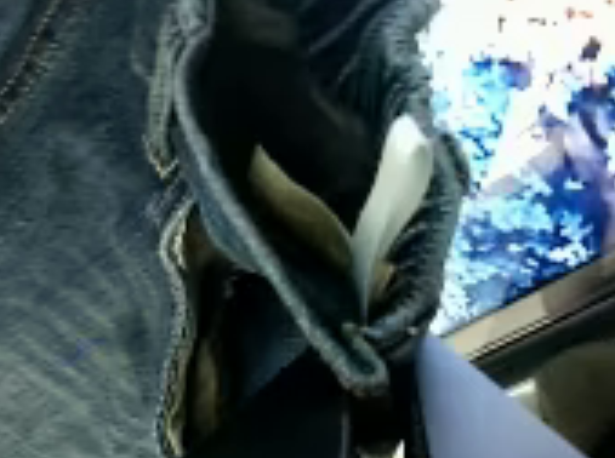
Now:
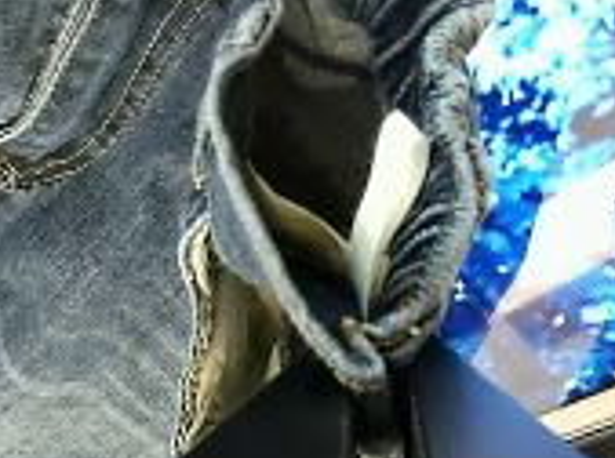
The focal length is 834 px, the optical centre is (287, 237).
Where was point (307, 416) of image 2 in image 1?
on the gripper
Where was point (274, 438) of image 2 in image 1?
on the gripper
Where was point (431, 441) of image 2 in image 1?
on the gripper
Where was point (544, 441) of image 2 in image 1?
on the gripper
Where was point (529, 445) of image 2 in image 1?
on the gripper
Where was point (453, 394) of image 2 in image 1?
on the gripper
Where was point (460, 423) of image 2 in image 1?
on the gripper
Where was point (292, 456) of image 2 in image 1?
on the gripper
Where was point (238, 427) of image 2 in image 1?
on the gripper
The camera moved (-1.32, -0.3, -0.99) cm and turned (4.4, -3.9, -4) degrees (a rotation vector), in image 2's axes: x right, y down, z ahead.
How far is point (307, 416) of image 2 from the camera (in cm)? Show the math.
Same point in image 1: it moves with the camera, so can't triangulate
Depth ≈ 11.7 cm
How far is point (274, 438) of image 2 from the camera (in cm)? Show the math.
Same point in image 1: it moves with the camera, so can't triangulate
Depth ≈ 11.1 cm
